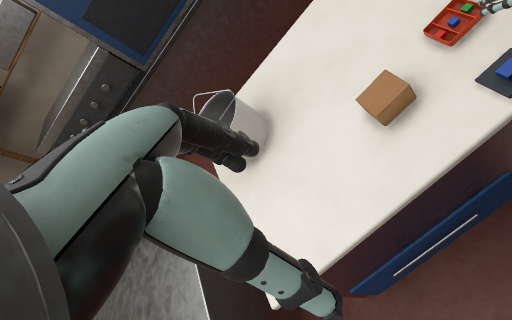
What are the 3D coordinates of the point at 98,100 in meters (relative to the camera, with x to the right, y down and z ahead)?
(-1.619, -0.612, 2.953)

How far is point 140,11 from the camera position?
246.8 cm

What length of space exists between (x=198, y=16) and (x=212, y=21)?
0.14 meters

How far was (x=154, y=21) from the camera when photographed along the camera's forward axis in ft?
8.38

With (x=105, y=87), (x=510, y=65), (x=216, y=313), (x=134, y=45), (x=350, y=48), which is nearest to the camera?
(x=510, y=65)

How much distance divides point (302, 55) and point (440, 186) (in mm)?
866

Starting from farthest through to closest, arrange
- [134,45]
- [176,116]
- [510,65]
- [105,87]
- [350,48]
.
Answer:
[105,87] > [134,45] > [350,48] > [510,65] > [176,116]

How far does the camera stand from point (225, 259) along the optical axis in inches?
3.34

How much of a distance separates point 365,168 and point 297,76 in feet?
2.07

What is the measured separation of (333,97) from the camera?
1.22m

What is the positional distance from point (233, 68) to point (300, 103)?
6.552 feet

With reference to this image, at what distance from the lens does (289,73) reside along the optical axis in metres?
1.47

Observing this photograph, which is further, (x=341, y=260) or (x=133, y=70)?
(x=133, y=70)

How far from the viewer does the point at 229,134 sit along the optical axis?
15.0 cm

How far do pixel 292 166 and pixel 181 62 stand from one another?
214.0cm

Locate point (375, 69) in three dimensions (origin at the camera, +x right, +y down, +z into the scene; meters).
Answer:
(0.467, -0.354, 1.123)

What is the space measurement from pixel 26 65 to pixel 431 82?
5457mm

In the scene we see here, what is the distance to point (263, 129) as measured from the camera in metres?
1.39

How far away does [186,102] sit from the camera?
3.19 metres

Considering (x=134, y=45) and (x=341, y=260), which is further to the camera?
(x=134, y=45)

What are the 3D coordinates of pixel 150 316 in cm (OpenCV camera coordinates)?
(-58.0, 86.0, 157.8)

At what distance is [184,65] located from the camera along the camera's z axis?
292.4 cm
